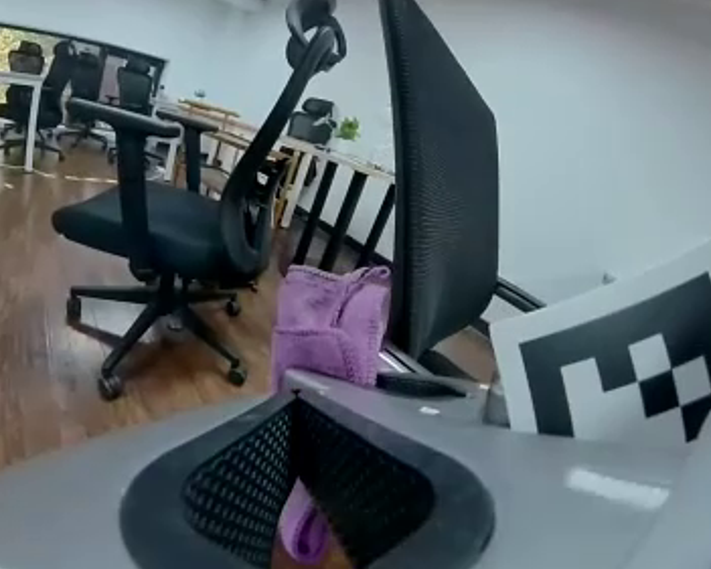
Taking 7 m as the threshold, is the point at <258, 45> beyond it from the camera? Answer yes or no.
No
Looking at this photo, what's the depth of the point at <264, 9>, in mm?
2978 mm
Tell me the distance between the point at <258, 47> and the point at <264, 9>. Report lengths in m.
0.609 m
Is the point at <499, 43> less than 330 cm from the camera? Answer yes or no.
Yes
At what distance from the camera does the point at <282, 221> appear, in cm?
250.4 cm
